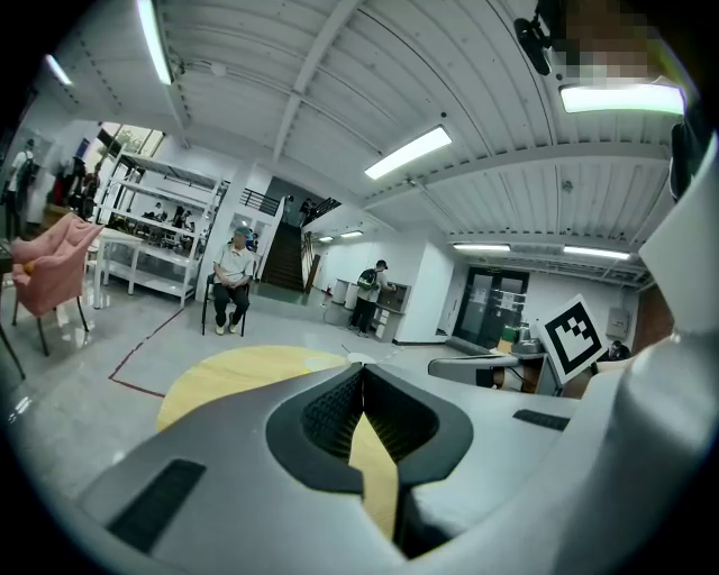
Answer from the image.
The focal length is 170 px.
Checking: how far is point [463, 329] from my camera right now? A rough figure will do.
Answer:
Around 5.0 metres
Camera-to-point [398, 236] range? A rough figure will do.
Answer:
Around 4.4 metres
Is the separation between point [307, 307] and the camera under 9 metres? (Y/N)
Answer:
Y
What's the camera's distance to point [502, 313]? A rough figure will do.
Answer:
Around 4.2 metres
Report the depth value at point [420, 337]. A rough figure will do.
Answer:
Around 4.2 metres
Give the depth of point [353, 300] relative to the camera. A rough figure will do.
Answer:
Around 4.8 metres
Tell me if point [491, 320] is nearer to the camera than 2 metres. (Y/N)
Answer:
N
